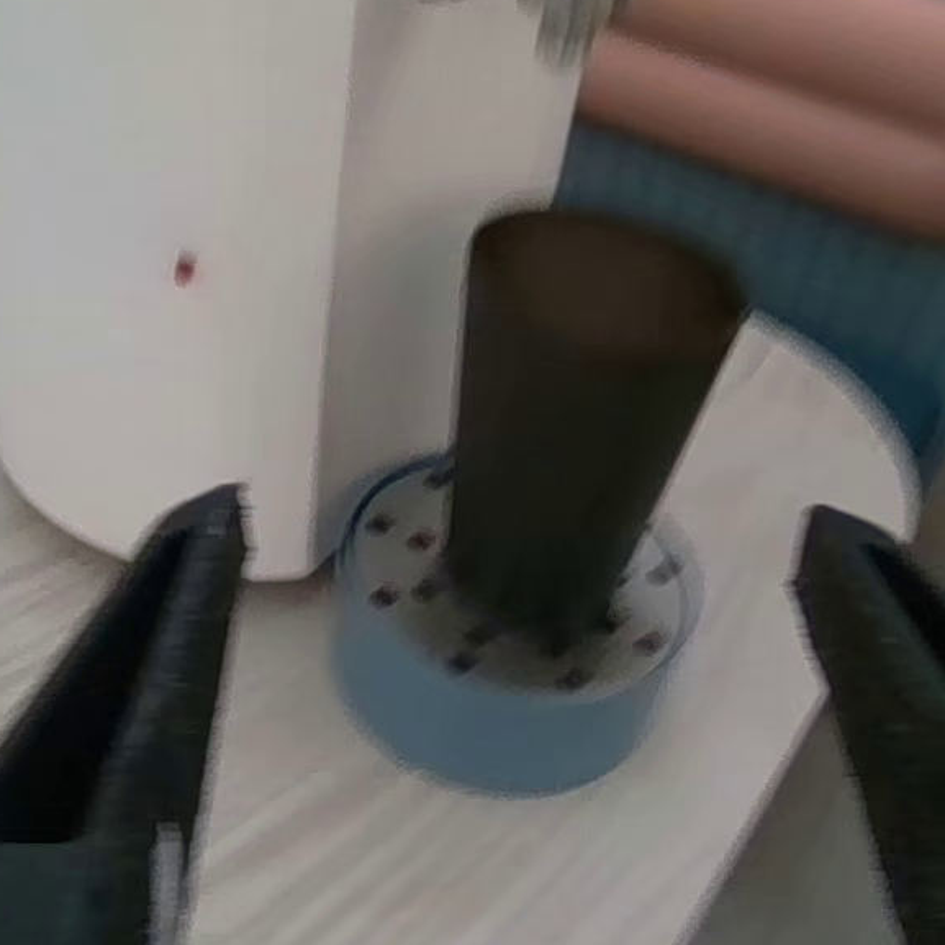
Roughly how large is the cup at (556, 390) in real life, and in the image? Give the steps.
Actual span ≈ 12.3 cm
Endpoints: (460, 597), (635, 223)
Apparent span = √((635 - 460)² + (597 - 223)²) = 413 px
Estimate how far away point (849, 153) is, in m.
1.096
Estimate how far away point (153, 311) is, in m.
0.314
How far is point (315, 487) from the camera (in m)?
0.361
